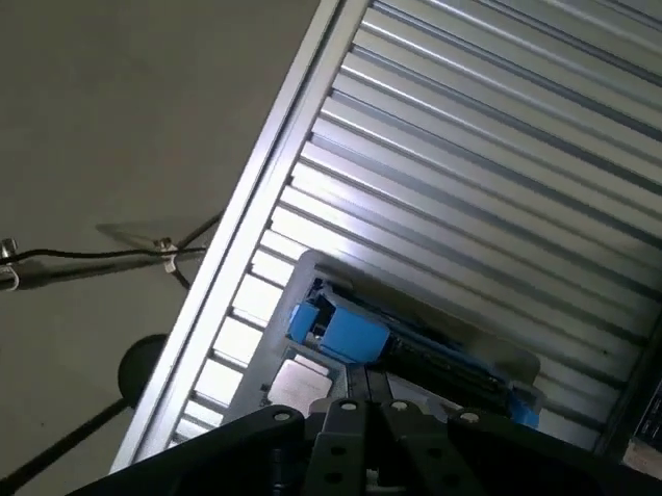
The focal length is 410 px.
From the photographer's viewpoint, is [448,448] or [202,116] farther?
[202,116]

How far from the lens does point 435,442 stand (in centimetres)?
9.7

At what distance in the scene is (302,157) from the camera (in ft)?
1.129

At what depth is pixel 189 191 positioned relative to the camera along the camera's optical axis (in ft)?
3.709

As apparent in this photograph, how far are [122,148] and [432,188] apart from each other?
1.067 metres

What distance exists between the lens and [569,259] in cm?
33.8

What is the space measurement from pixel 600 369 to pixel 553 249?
10.8cm

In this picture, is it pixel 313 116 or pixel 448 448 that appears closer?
pixel 448 448

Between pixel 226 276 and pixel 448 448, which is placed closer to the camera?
pixel 448 448

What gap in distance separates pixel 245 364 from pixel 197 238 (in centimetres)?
81.9

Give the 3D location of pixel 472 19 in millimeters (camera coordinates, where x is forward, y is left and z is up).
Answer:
(341, -117, 190)

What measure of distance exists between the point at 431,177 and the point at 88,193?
1.111 meters

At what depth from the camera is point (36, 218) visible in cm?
115.2

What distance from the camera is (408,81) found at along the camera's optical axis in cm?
34.3

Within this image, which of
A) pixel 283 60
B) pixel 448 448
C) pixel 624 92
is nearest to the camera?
pixel 448 448

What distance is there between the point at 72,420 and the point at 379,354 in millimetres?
1304

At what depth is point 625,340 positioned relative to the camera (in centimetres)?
33.8

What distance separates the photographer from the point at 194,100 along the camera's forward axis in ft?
3.726

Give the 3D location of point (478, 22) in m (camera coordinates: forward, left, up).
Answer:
(0.341, -0.122, 0.187)

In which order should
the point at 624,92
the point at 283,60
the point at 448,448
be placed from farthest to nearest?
the point at 283,60 > the point at 624,92 > the point at 448,448

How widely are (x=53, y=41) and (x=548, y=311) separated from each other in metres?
1.429

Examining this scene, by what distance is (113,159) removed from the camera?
1145mm

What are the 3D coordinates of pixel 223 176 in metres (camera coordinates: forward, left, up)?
(1.128, 0.294, 0.196)
